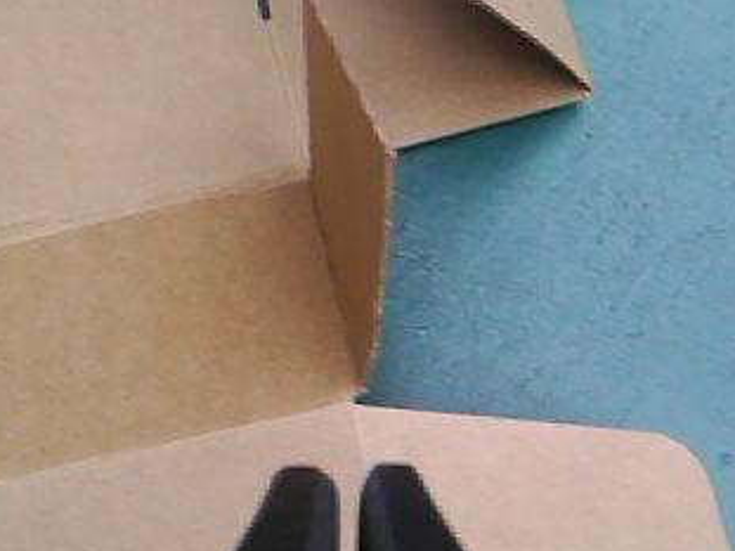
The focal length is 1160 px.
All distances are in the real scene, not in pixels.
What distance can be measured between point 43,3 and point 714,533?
29.6 cm

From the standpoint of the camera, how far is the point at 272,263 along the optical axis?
0.398m

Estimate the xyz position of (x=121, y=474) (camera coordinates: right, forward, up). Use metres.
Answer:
(-0.079, 0.376, -0.064)

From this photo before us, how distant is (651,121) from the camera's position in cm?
41.5

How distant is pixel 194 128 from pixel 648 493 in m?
0.197

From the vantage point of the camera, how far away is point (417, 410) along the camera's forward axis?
1.271ft

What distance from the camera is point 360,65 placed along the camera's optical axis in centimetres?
42.0

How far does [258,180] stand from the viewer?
1.335ft

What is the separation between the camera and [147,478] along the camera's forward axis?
37.5 centimetres

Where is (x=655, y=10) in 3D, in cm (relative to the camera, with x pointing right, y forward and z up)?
(10.4, 42.6, 9.6)

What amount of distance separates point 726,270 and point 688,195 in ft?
0.095

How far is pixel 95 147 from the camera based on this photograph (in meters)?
0.411

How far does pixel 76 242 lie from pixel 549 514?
0.182m

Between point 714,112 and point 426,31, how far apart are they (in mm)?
105

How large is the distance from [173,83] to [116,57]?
24mm

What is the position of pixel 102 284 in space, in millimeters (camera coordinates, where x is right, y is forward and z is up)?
(-91, 396, -3)

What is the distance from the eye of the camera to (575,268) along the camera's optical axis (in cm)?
40.0

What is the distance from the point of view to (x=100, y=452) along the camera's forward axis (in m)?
0.379
